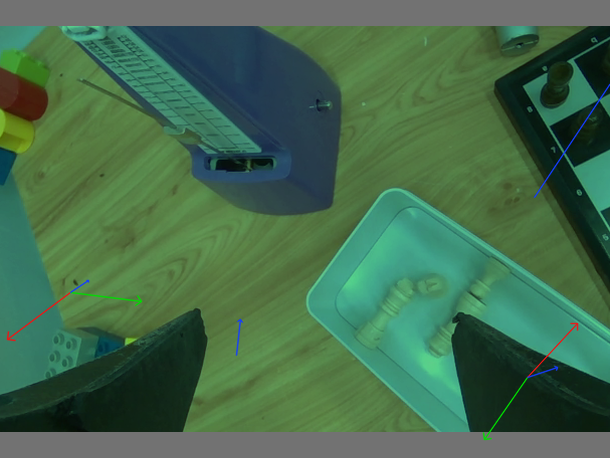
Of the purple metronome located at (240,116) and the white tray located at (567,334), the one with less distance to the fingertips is the purple metronome.
